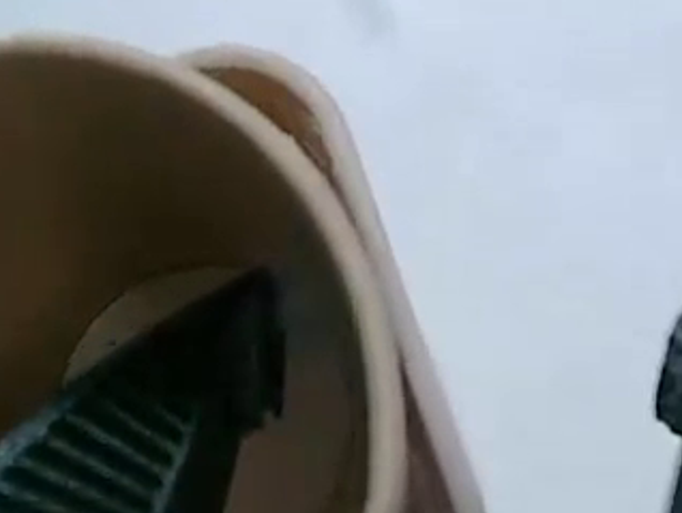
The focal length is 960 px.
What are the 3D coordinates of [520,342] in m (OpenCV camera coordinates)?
(0.047, 0.022, 0.259)

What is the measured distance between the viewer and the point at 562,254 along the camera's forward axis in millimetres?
262

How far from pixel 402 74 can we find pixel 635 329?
3.80 inches

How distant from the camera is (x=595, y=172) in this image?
26.6 cm

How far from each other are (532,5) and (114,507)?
0.732 ft

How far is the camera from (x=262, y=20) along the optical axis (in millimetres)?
291

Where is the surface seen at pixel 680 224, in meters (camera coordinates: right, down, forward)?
(0.091, -0.009, 0.259)

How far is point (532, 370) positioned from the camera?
0.257 meters

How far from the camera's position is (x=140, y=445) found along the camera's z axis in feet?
0.329

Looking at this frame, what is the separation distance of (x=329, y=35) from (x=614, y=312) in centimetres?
11.5

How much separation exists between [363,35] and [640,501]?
0.148 metres

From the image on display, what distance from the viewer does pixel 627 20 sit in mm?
273

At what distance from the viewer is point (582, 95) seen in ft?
0.889

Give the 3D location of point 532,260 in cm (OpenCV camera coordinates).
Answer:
(5.2, 0.1, 26.4)

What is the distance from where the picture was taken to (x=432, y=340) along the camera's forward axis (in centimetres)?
26.3

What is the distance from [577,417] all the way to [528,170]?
67 millimetres

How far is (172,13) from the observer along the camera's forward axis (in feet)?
0.972

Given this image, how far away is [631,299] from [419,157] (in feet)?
0.226
